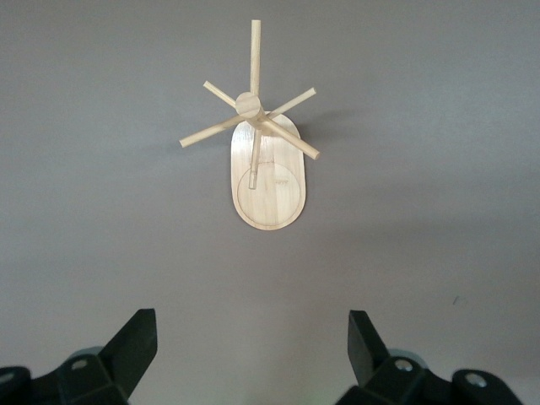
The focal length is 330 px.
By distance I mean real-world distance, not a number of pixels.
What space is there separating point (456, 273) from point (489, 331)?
0.461ft

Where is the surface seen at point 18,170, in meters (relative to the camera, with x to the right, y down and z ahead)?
(-0.496, -0.069, 0.631)

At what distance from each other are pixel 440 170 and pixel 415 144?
0.068m

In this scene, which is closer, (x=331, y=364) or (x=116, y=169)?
(x=116, y=169)

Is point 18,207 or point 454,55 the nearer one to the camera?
point 454,55

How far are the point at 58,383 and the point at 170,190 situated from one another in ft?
1.808

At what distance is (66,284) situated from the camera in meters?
0.663

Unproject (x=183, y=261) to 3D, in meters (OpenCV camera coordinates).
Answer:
(-0.177, 0.109, 0.648)

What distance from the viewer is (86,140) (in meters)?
0.619

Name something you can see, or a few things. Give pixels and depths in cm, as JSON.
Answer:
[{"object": "rack", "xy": [267, 189], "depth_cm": 61.3}]

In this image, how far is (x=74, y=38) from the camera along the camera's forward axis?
1.942ft

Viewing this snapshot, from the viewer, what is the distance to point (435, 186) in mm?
611

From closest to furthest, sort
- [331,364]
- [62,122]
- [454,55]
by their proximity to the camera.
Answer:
[454,55] → [62,122] → [331,364]

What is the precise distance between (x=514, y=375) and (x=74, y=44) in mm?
1070

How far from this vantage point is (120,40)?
1.935ft

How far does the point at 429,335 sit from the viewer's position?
65.4 centimetres

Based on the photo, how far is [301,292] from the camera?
650mm

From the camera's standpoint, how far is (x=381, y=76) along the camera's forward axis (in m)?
0.585
